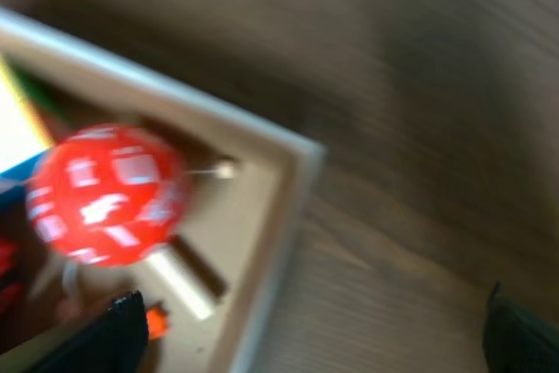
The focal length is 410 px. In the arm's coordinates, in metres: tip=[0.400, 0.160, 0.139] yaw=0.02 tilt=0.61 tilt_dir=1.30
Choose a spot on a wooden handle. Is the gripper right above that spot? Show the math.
Wooden handle: pixel (194, 294)
Where the gripper would land: (261, 276)
Error right in the picture ≈ -0.037 m
Error up in the picture ≈ -0.010 m
Picture right, in the arm's axes = (cos(yaw), sin(yaw)) = (cos(0.02), sin(0.02)) = (1.000, 0.020)
Picture up, in the arm's axes = (-sin(yaw), cos(yaw)) = (-0.020, 1.000)
Move = error right × picture right + error up × picture up = -0.037 × (1.000, 0.020) + (-0.010) × (-0.020, 1.000) = (-0.037, -0.011) m
Goal = tip + move = (0.400, 0.160) + (-0.037, -0.011) = (0.363, 0.149) m
Length of the move = √((-0.037)² + (-0.011)²) = 0.039 m
Lined up (within 0.02 m)? 0.039 ≥ 0.02, so no
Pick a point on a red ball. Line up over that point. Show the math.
Red ball: pixel (108, 185)
Where the gripper would land: (261, 276)
Error right in the picture ≈ -0.065 m
Error up in the picture ≈ 0.040 m
Picture right, in the arm's axes = (cos(yaw), sin(yaw)) = (cos(0.02), sin(0.02)) = (1.000, 0.020)
Picture up, in the arm's axes = (-sin(yaw), cos(yaw)) = (-0.020, 1.000)
Move = error right × picture right + error up × picture up = -0.065 × (1.000, 0.020) + 0.040 × (-0.020, 1.000) = (-0.066, 0.039) m
Goal = tip + move = (0.400, 0.160) + (-0.066, 0.039) = (0.334, 0.199) m
Length of the move = √((-0.066)² + 0.039²) = 0.077 m
Already lined up (within 0.02 m)? 0.077 ≥ 0.02, so no
